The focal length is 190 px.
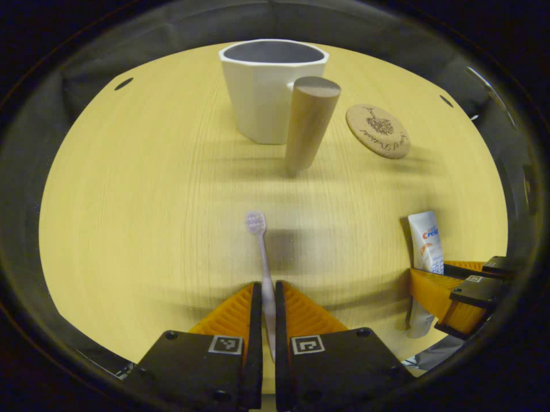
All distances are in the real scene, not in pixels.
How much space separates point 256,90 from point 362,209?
139mm

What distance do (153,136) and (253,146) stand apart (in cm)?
13.0

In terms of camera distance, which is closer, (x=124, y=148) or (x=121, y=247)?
(x=121, y=247)

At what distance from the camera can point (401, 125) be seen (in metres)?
0.18

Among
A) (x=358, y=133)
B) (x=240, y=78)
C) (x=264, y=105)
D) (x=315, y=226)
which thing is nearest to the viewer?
(x=240, y=78)

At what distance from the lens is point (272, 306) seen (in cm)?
10.7

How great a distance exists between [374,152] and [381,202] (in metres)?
0.06

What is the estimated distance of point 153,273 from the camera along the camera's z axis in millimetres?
126

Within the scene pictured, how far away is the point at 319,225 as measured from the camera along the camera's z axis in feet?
0.48

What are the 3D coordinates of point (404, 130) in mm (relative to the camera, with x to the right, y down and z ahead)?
(173, -112, 174)

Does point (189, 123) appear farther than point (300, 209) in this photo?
Yes

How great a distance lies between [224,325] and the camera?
7.7 centimetres

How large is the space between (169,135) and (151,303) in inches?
8.08

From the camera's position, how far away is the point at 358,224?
14.7 cm

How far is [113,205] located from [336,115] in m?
0.28

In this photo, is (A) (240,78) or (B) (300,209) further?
(B) (300,209)

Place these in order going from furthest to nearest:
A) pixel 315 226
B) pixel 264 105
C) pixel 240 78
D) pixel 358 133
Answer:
pixel 358 133, pixel 315 226, pixel 264 105, pixel 240 78

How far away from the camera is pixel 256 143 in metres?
0.17

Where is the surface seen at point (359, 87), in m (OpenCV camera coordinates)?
(0.141, -0.216, 0.209)

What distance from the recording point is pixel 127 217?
0.14m

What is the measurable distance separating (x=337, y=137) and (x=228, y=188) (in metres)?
0.13

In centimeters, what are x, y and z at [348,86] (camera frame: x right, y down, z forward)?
(11.7, -20.8, 20.6)

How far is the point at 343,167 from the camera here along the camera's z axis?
6.39 inches
